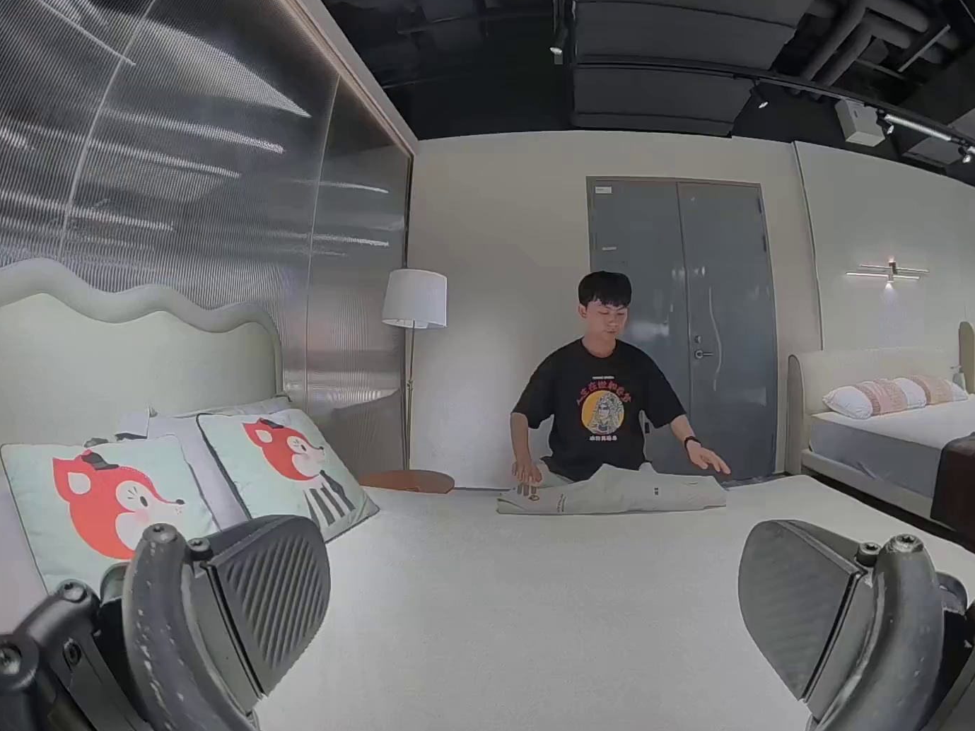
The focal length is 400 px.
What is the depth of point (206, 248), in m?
1.01
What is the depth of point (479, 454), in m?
2.76
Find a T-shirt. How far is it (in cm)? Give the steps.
Position in the image: (593, 396)
Edges: (549, 438), (660, 370)
Apparent span = √((660 - 549)² + (438 - 370)²) = 130 px
Physical span ≈ 50.1 cm
Depth = focal length · physical span / apparent span = 400 · 50.1 / 130 = 154.2 cm
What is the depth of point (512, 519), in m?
1.05
